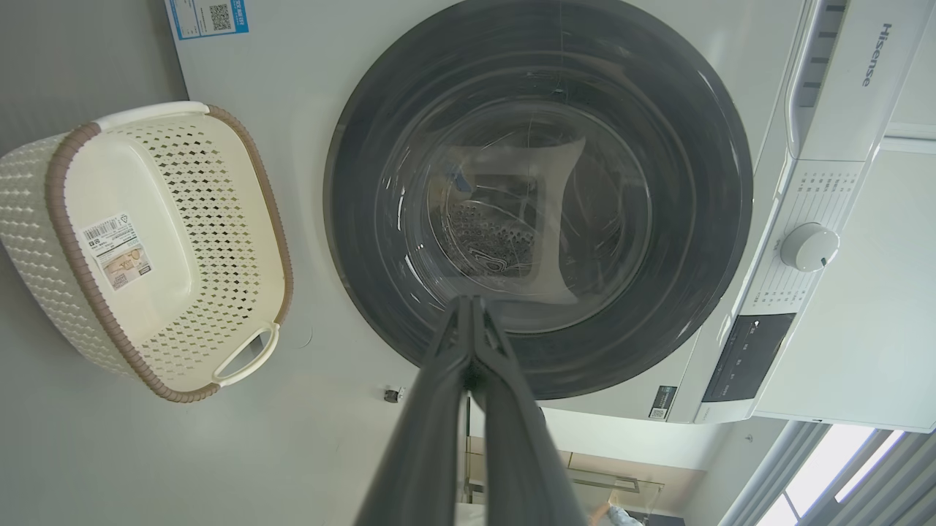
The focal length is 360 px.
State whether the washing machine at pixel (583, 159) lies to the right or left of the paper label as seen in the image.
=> right
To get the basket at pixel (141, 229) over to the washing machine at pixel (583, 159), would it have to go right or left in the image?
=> right
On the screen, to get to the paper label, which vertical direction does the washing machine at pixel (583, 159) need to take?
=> down
